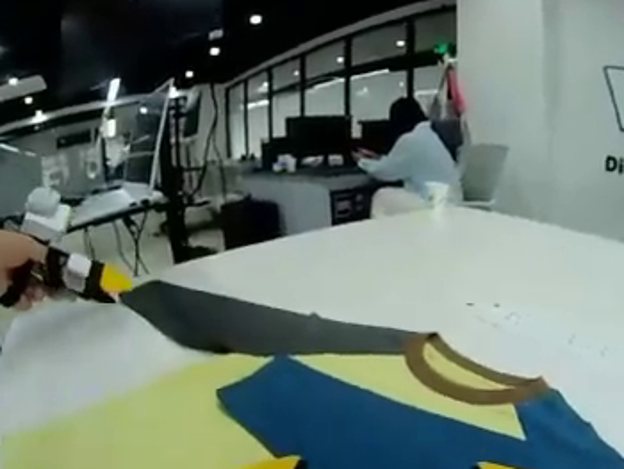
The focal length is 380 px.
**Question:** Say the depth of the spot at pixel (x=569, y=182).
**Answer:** about 83.4 inches

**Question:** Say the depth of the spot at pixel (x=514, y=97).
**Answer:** about 86.0 inches

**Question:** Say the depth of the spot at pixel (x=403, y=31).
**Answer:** about 144.6 inches

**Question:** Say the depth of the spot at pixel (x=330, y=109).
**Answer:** about 192.8 inches

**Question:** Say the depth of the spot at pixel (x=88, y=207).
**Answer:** about 30.9 inches

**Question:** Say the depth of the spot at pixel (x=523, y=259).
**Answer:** about 23.4 inches

